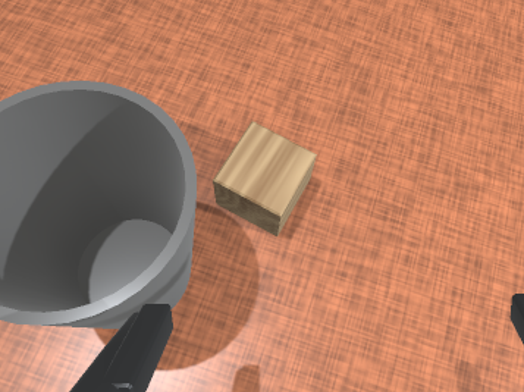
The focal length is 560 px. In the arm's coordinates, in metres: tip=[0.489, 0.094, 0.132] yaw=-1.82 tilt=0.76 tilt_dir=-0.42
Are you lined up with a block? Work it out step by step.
Block: at (263, 178)
Going straight down, the gripper lands at: (299, 353)
Error right in the picture: about -0.017 m
Error up in the picture: about 0.065 m
Picture right, in the arm's axes = (cos(yaw), sin(yaw)) = (cos(-1.82), sin(-1.82)) = (-0.247, -0.969)
Picture up, in the arm's axes = (-sin(yaw), cos(yaw)) = (0.969, -0.247)
Move = error right * picture right + error up * picture up = -0.017 * (-0.247, -0.969) + 0.065 * (0.969, -0.247) = (0.067, 0.000) m
Goal = tip + move = (0.489, 0.094) + (0.067, 0.000) = (0.556, 0.094) m
Distance to move = sqrt(0.067^2 + 0.000^2) = 0.067 m
Lined up (within 0.02 m)? 0.067 >= 0.02, so no
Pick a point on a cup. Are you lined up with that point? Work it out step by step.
Cup: at (63, 208)
Going straight down, the gripper lands at: (299, 353)
Error right in the picture: about -0.089 m
Error up in the picture: about 0.049 m
Picture right, in the arm's axes = (cos(yaw), sin(yaw)) = (cos(-1.82), sin(-1.82)) = (-0.247, -0.969)
Picture up, in the arm's axes = (-sin(yaw), cos(yaw)) = (0.969, -0.247)
Move = error right * picture right + error up * picture up = -0.089 * (-0.247, -0.969) + 0.049 * (0.969, -0.247) = (0.069, 0.074) m
Goal = tip + move = (0.489, 0.094) + (0.069, 0.074) = (0.558, 0.168) m
Distance to move = sqrt(0.069^2 + 0.074^2) = 0.101 m
Lined up (within 0.02 m)? 0.101 >= 0.02, so no
